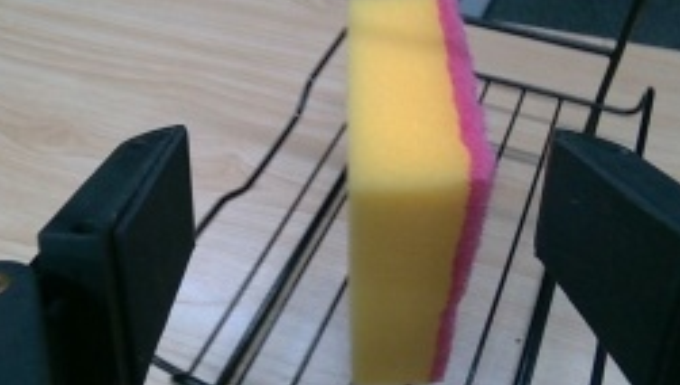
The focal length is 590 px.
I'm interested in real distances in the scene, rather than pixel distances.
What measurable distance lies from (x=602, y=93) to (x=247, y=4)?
246 mm

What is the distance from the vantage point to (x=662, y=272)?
75mm

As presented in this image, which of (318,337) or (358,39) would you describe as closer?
(358,39)

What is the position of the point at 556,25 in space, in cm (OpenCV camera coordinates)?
(51.8, -40.0, 140.1)

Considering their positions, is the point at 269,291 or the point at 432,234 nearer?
the point at 432,234

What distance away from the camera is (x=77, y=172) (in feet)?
1.04

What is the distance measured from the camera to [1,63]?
38.0 cm

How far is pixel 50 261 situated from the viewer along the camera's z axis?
2.70 inches

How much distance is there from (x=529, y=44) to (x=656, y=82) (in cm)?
7.4

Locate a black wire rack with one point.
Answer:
(285, 231)

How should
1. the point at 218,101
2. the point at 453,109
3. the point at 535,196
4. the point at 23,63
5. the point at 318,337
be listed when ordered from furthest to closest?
the point at 23,63, the point at 218,101, the point at 535,196, the point at 318,337, the point at 453,109

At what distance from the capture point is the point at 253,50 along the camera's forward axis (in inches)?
14.72

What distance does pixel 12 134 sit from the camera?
337 millimetres

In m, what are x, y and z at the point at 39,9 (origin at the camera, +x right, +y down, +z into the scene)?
(-0.223, -0.135, 0.417)

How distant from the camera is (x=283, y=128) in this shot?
329 millimetres

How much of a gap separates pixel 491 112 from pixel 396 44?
0.649ft

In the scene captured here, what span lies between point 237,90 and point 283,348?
6.51 inches

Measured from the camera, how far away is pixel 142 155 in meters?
0.09
